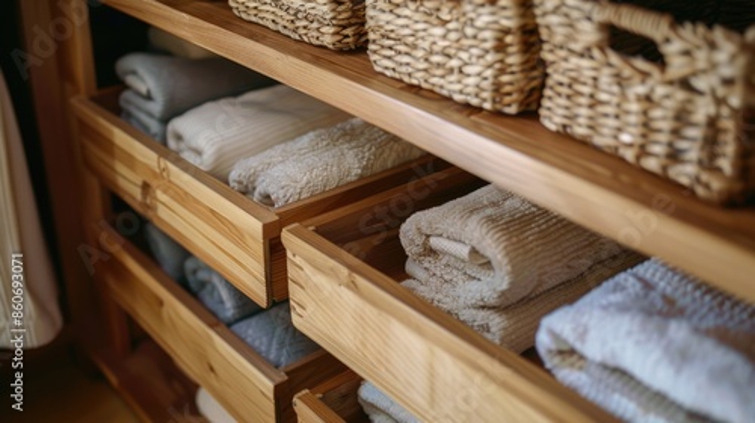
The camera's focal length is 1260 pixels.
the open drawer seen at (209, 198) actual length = 1.7 feet.
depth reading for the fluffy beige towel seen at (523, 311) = 5.1 feet.
